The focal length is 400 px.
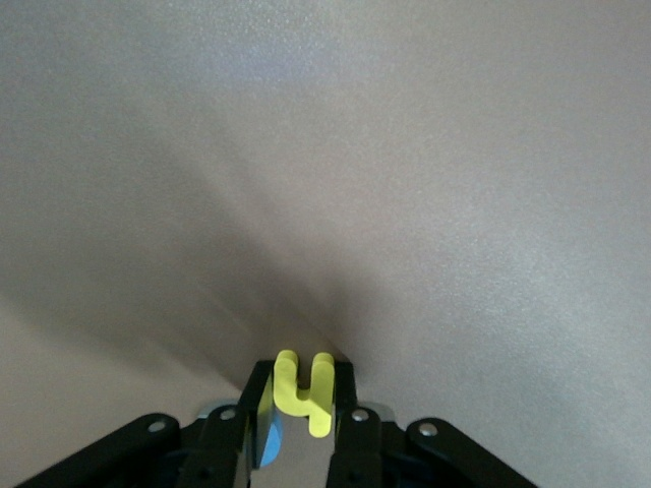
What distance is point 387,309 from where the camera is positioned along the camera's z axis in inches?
5.84

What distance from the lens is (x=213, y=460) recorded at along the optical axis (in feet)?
0.308

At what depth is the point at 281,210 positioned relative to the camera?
14.0cm

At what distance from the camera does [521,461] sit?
164mm

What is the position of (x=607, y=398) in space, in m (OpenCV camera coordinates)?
(0.112, 0.060, 0.156)

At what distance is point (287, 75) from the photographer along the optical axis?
5.11 inches

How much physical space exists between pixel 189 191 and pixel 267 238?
0.032 m

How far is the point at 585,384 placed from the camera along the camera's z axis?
15.5 cm

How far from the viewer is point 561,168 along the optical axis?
136mm

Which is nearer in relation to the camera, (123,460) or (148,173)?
(123,460)

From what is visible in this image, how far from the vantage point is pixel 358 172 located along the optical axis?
0.137 m

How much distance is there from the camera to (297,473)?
0.166 metres

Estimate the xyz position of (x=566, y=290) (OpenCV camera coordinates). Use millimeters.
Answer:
(89, 16, 146)

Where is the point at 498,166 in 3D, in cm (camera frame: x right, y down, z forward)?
(5.9, -2.8, 13.6)

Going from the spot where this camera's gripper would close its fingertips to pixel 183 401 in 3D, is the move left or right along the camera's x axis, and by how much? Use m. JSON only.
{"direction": "left", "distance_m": 0.048}

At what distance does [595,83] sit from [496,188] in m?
0.045

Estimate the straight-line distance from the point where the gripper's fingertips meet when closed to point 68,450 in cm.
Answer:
10.2

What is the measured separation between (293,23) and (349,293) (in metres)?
0.093

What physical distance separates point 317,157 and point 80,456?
0.363 ft

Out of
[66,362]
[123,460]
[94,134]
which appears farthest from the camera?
[66,362]

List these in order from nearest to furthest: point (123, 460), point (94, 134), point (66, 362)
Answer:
point (123, 460) < point (94, 134) < point (66, 362)

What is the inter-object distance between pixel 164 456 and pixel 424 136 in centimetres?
12.5

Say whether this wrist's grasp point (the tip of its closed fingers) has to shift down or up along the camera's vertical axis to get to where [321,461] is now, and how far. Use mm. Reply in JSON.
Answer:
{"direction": "down", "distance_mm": 27}

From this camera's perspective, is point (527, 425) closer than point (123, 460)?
No

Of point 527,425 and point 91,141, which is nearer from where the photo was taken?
point 91,141

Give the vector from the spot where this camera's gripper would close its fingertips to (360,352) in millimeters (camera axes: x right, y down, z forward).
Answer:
(23, -22, -12)
